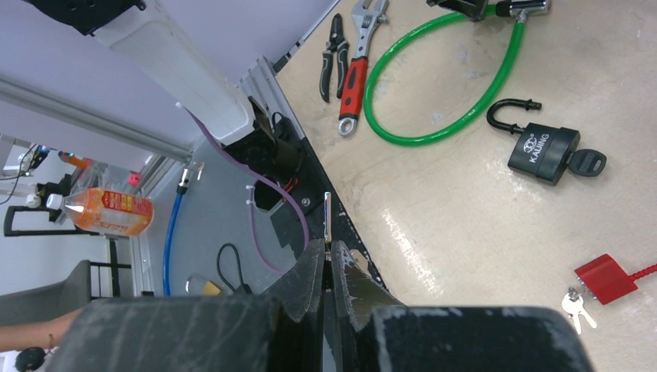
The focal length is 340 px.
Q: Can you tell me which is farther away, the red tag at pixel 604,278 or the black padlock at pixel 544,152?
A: The black padlock.
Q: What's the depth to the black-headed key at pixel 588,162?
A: 31.6cm.
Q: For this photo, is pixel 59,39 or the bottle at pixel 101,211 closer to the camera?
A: Pixel 59,39.
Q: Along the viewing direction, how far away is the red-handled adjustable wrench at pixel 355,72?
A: 54.2cm.
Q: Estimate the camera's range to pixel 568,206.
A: 33.3cm.
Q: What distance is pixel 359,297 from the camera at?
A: 8.1cm.
